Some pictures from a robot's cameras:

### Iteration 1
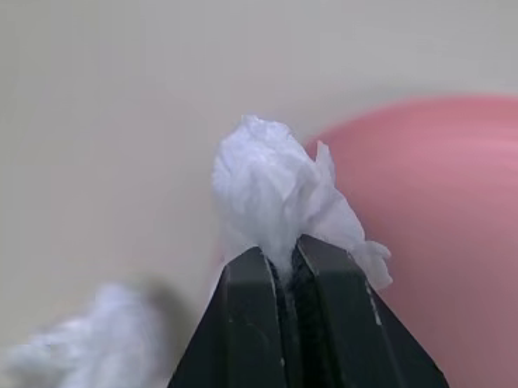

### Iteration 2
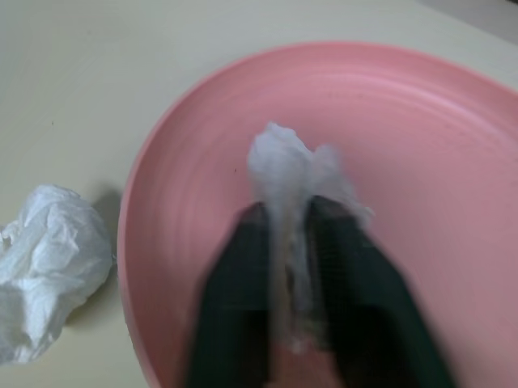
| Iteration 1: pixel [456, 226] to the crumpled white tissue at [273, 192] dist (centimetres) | 12 |
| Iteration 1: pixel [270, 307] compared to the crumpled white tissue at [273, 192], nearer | pixel [270, 307] |
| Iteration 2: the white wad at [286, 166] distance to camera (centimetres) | 10 |
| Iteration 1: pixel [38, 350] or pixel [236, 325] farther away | pixel [38, 350] |
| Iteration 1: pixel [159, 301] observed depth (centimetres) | 18 |
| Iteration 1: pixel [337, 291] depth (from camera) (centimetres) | 7 |
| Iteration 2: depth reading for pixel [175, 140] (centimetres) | 13 |
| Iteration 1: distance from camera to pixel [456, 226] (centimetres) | 20 |
